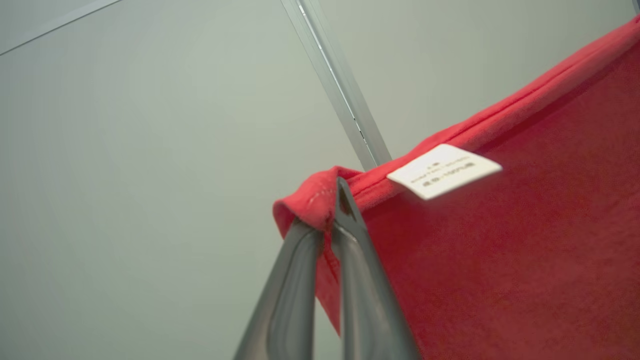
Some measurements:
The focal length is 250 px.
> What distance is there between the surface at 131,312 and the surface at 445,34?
86.7 centimeters
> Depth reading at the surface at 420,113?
52.6 centimeters
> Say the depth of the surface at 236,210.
49.2 centimeters
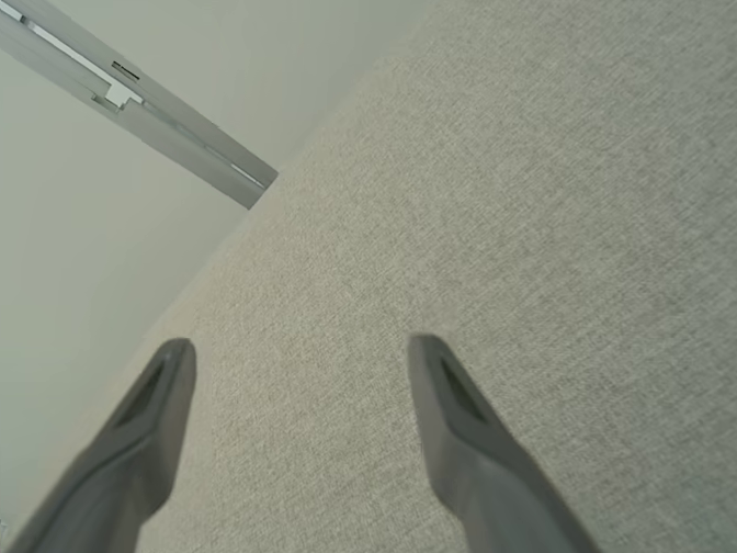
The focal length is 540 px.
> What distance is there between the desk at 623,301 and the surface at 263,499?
16.6 centimeters
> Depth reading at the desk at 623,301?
17.4 centimeters
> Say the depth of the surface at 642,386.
15.9 centimeters
